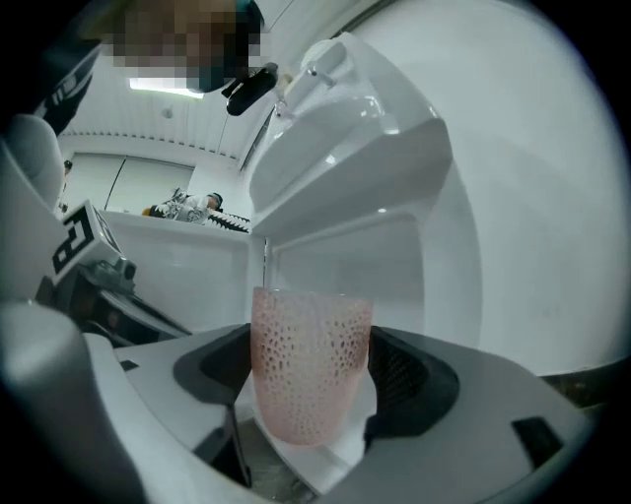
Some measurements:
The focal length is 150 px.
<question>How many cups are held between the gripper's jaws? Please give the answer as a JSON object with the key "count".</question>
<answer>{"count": 1}</answer>
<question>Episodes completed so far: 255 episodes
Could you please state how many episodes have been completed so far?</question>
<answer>A total of 255 episodes have been completed so far.</answer>
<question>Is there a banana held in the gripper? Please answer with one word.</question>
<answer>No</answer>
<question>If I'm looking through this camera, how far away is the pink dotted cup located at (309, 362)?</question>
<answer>0.07 metres</answer>
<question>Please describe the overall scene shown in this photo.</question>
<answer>A wide-angle view shows a grey and black gripper holding a translucent pink cup with a dotted texture. Glossy white surfaces surround it, and a black-and-white square marker is visible on the left. In the background there is a pale room with a bright ceiling light, and part of the upper area has been pixelated.</answer>
